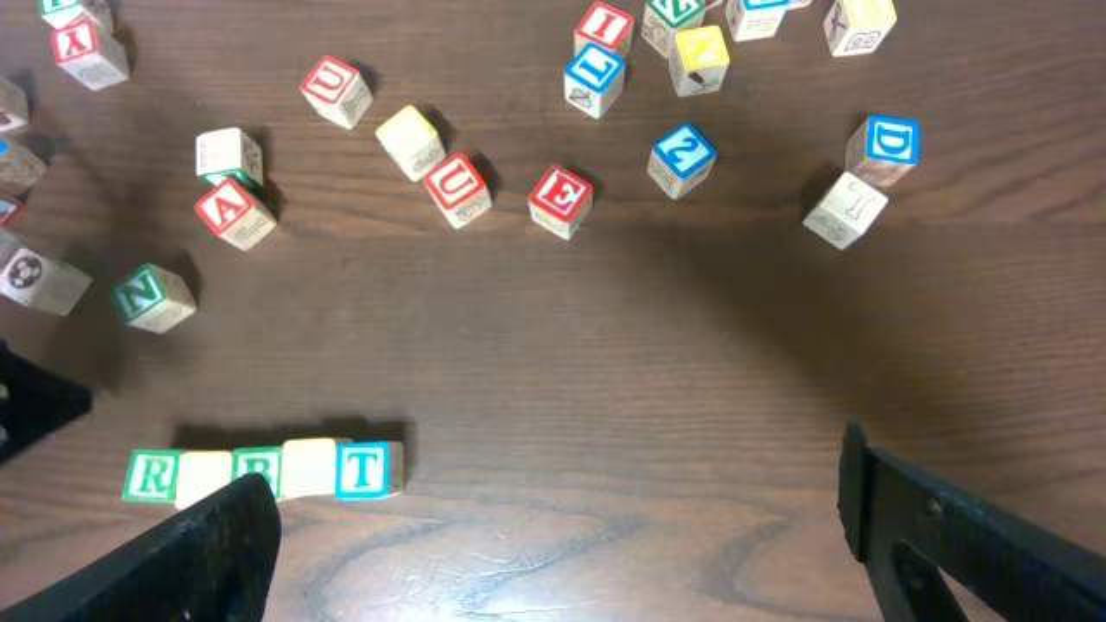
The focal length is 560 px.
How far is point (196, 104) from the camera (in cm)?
40.7
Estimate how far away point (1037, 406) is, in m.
0.330
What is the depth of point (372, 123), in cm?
39.6
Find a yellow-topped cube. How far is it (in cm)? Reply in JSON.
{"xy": [408, 139], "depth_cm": 35.7}
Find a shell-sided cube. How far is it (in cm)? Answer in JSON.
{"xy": [885, 144], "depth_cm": 34.1}
